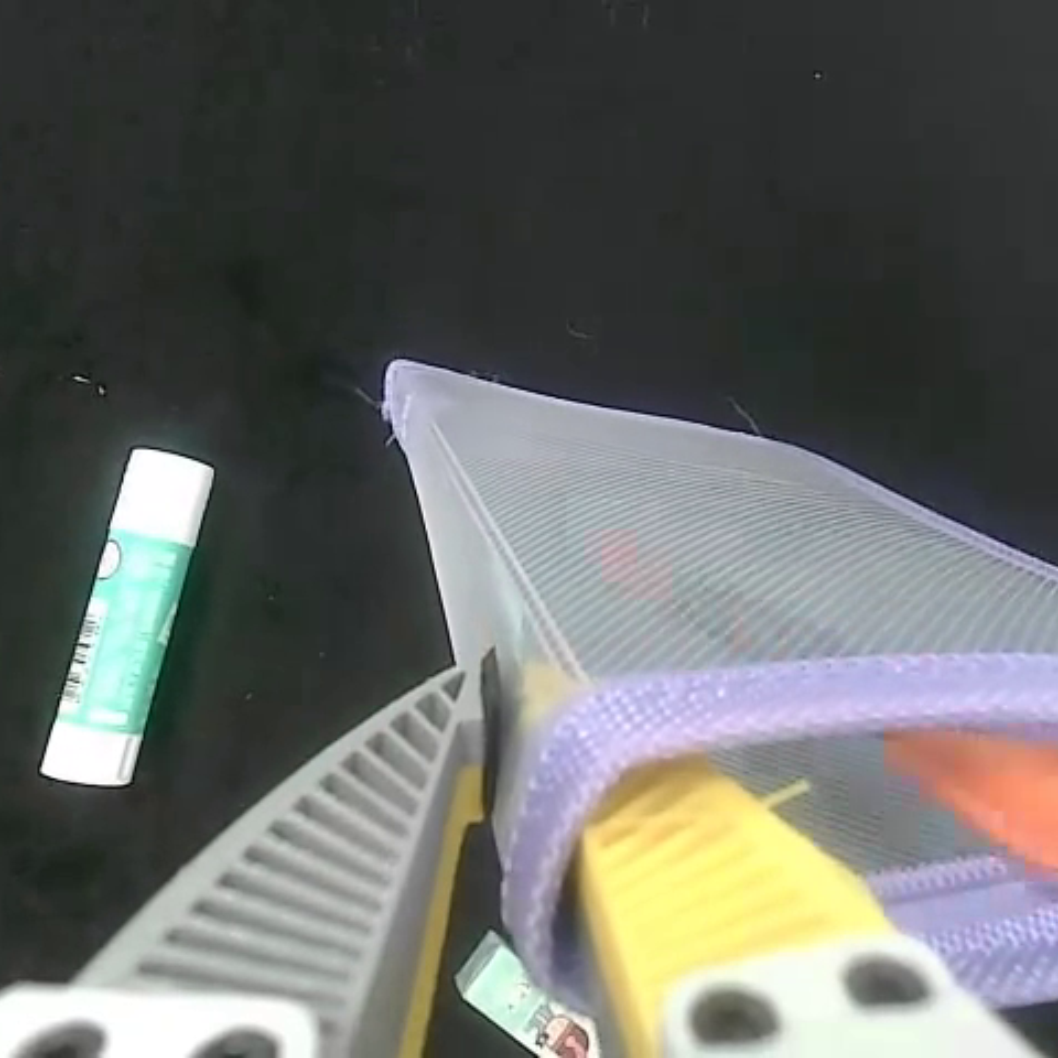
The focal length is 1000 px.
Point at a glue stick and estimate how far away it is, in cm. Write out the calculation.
Location: (133, 618)
Edges: (83, 783), (173, 454)
Apparent size = sqrt((173 - 83)**2 + (783 - 454)**2) = 341 px
Physical size ~ 8.3 cm
Depth = focal length * physical size / apparent size = 1000 * 8.3 / 341 = 24.3 cm
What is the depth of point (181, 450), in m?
0.266
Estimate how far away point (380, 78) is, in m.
0.285
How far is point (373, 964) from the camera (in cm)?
8.1
